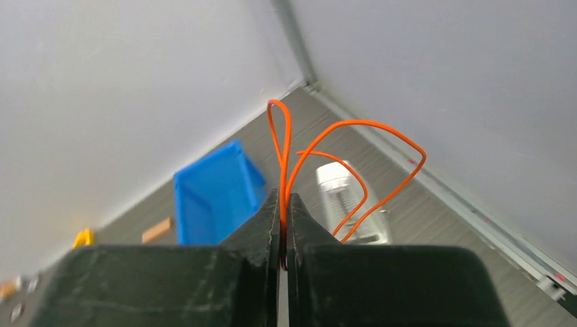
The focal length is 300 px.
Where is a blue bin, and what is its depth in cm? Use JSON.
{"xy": [219, 185], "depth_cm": 63.5}
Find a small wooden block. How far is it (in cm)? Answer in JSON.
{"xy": [161, 228], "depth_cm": 65.7}
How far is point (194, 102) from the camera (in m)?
0.698
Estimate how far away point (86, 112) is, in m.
0.599
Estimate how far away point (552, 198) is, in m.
0.341
